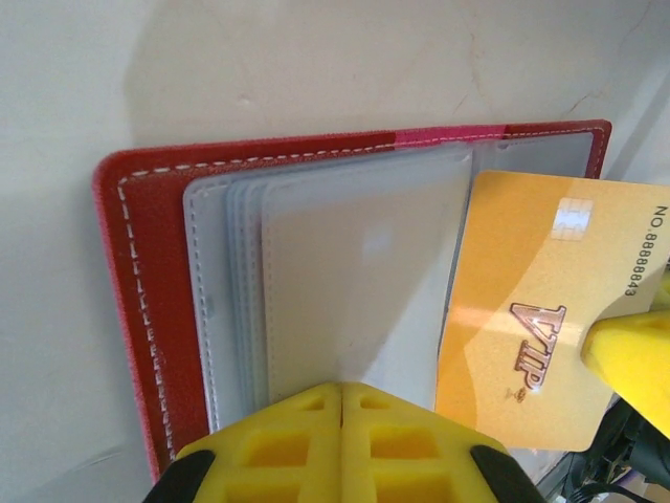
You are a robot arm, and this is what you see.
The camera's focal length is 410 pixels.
After rotating the image 360 degrees, does the red wallet appear to the left of the yellow card at (x=561, y=254)?
yes

If the photo were cut vertically halfway between the red wallet and the yellow card at (x=561, y=254), would the yellow card at (x=561, y=254) be on the left or right piece?
right

For the yellow card at (x=561, y=254) and the red wallet to be equally far from the camera by moving only the yellow card at (x=561, y=254), should the yellow card at (x=561, y=254) go away from the camera or toward the camera?
toward the camera

